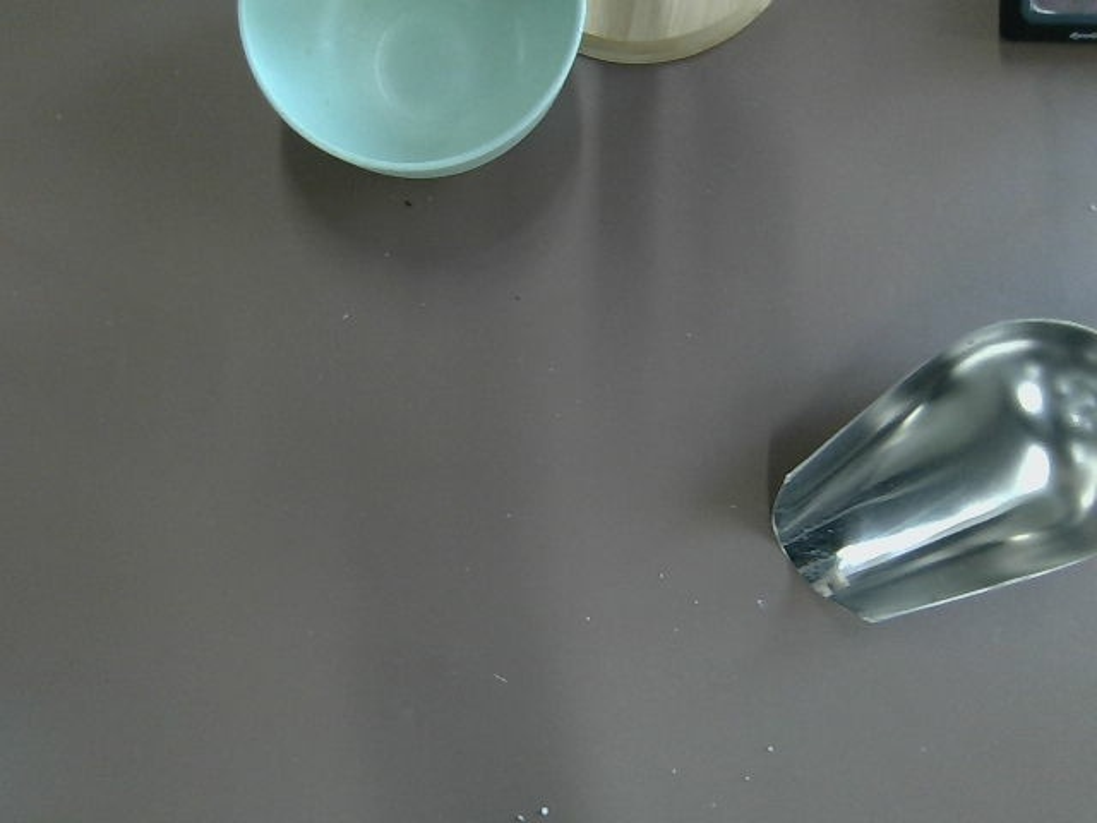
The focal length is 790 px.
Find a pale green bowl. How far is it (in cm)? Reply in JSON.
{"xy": [401, 86], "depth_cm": 35.2}
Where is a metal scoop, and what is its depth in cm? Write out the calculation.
Position in the image: (953, 492)
Endpoints: (917, 370), (980, 591)
Size in pixels = √((980 − 917)² + (591 − 370)²) = 230 px
Real size ≈ 9.5 cm
Depth = focal length × real size / size in pixels = 790 × 9.5 / 230 = 32.6 cm
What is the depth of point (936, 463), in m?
0.320
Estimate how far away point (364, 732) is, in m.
0.353
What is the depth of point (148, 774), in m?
0.357
